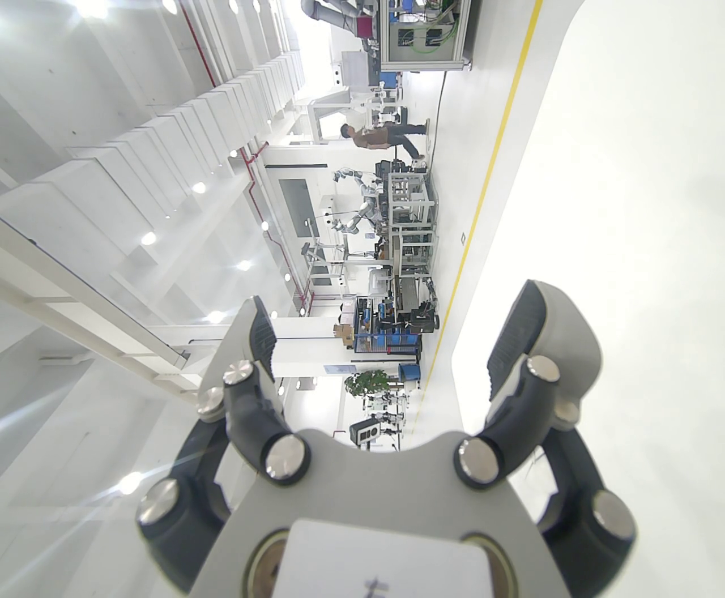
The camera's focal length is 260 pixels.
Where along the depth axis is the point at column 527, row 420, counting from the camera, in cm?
6.4 cm
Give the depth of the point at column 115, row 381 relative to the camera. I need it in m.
3.893 m
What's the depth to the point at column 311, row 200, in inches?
269.6 in
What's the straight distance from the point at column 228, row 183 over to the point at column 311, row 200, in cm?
220.0 cm
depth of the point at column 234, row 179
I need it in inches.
198.5 in
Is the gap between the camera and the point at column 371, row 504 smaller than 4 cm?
No
